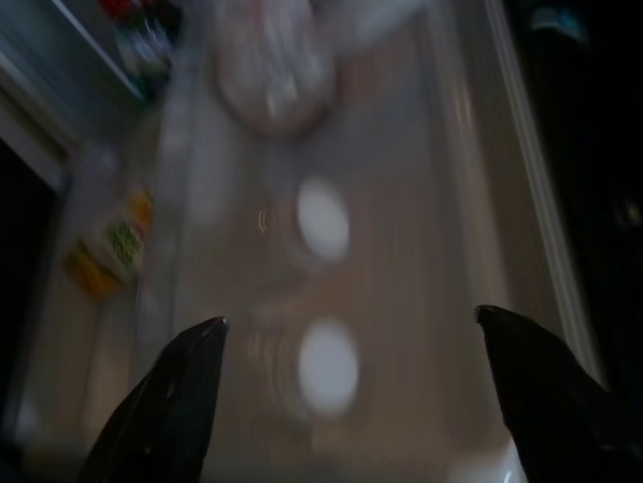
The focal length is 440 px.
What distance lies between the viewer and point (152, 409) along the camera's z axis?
7.6 cm

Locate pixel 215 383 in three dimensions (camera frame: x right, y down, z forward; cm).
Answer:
(-2.6, 3.4, 10.5)

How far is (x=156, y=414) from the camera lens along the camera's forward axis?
0.07 metres

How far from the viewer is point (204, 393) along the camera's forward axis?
9.6cm

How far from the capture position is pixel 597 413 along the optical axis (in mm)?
71

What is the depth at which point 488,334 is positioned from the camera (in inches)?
4.26

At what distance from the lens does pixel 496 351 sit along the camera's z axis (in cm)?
10.4

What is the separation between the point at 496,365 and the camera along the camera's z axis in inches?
4.09

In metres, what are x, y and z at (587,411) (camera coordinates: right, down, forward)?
(0.043, 0.028, 0.072)

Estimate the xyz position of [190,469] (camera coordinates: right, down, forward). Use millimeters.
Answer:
(-26, 45, 86)

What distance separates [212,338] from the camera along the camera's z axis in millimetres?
103

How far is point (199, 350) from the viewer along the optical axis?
9.4cm
